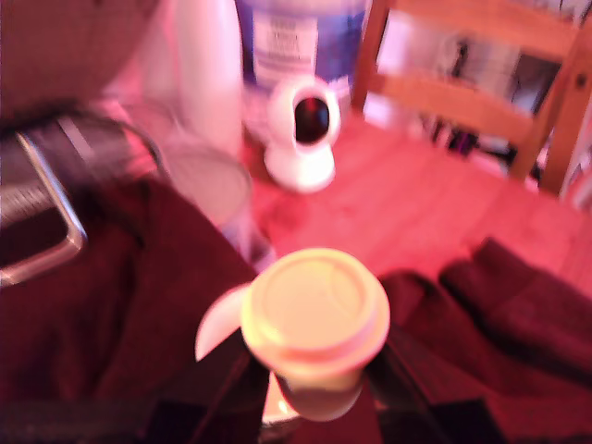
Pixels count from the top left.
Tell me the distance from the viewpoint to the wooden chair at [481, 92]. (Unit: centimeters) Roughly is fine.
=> 64 cm
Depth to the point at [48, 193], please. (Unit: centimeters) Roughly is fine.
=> 23 cm
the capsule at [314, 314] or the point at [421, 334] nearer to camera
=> the capsule at [314, 314]
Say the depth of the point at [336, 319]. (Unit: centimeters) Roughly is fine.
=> 9 cm
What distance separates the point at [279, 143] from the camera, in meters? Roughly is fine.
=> 0.46 m
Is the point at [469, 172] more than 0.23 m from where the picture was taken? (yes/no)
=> yes
